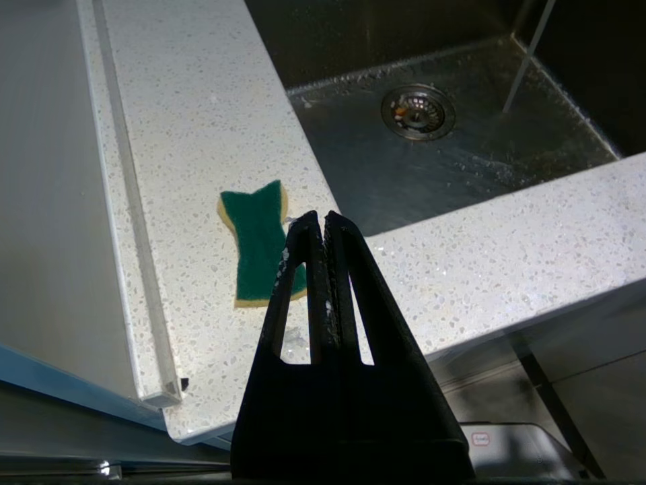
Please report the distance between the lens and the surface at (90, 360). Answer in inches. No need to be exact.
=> 9 inches
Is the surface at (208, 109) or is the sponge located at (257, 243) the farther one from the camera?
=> the surface at (208, 109)
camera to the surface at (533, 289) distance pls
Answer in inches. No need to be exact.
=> 13 inches
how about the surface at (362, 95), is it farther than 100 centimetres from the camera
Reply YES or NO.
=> NO
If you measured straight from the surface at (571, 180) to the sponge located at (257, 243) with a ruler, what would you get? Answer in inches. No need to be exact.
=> 11 inches
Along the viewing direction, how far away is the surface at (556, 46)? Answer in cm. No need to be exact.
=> 74 centimetres
